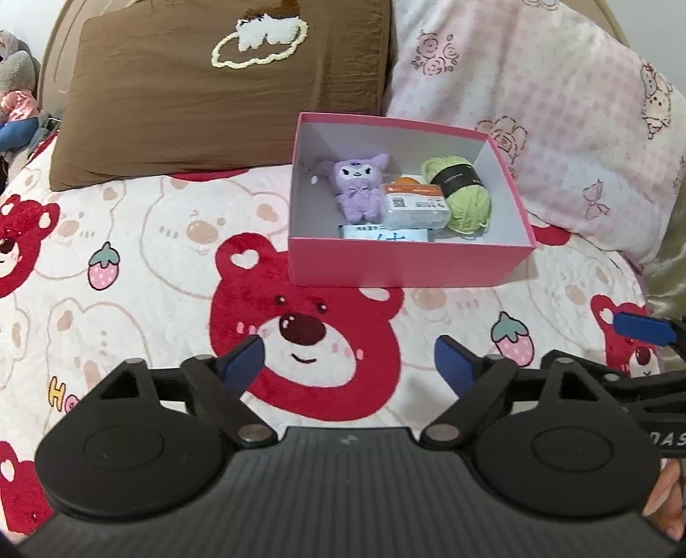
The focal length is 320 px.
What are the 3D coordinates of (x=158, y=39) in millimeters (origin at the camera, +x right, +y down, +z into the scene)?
(-318, -382, 368)

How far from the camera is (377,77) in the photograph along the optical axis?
1.378 ft

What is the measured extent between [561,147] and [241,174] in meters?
0.524

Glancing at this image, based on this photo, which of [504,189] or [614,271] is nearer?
[504,189]

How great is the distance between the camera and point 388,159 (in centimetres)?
45.8

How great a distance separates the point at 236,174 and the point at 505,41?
45.9cm

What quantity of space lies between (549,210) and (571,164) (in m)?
0.095

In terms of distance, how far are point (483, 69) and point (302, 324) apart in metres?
0.433

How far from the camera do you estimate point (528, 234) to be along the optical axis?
13.60 inches

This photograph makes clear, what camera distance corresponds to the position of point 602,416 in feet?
0.169

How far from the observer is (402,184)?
1.378 ft

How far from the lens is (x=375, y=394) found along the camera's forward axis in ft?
1.086

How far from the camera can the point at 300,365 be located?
0.339m

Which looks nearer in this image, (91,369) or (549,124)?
(91,369)

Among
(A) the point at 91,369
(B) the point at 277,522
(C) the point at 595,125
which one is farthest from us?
(C) the point at 595,125

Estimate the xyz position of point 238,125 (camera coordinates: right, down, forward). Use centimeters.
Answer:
(-15.9, -20.6, 42.2)

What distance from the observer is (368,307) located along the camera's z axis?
0.386m
